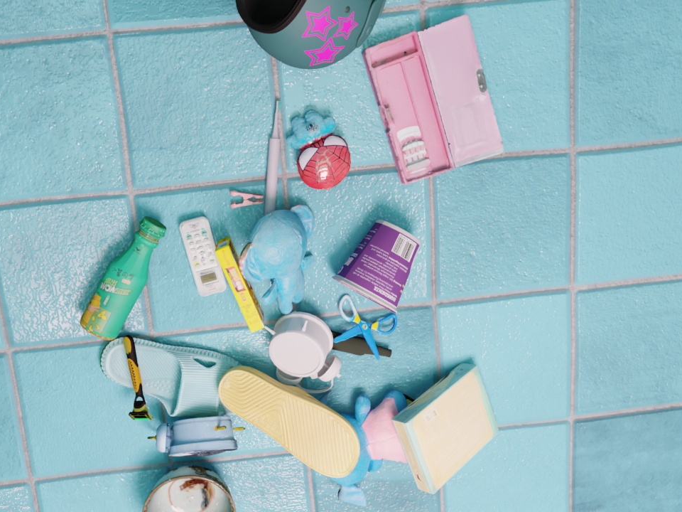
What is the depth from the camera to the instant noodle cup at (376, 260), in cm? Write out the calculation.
Edges: (400, 227), (362, 295)
Physical span across the line of sight ≈ 13.0 cm
Span in pixels = sqrt((400 - 362)^2 + (295 - 227)^2) = 78 px
Focal length ≈ 650 px
Depth = focal length * physical span / span in pixels = 650 * 13.0 / 78 = 108.3 cm
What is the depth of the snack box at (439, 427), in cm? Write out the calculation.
Edges: (472, 363), (425, 492)
Physical span across the line of sight ≈ 23.8 cm
Span in pixels = sqrt((472 - 425)^2 + (492 - 363)^2) = 137 px
Depth = focal length * physical span / span in pixels = 650 * 23.8 / 137 = 112.9 cm
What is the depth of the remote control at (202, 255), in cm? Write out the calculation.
Edges: (192, 218), (213, 294)
Physical span across the line of sight ≈ 13.3 cm
Span in pixels = sqrt((213 - 192)^2 + (294 - 218)^2) = 79 px
Depth = focal length * physical span / span in pixels = 650 * 13.3 / 79 = 109.4 cm
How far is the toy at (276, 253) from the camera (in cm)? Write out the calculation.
Edges: (304, 204), (281, 314)
Physical span across the line of sight ≈ 18.5 cm
Span in pixels = sqrt((304 - 281)^2 + (314 - 204)^2) = 112 px
Depth = focal length * physical span / span in pixels = 650 * 18.5 / 112 = 107.4 cm
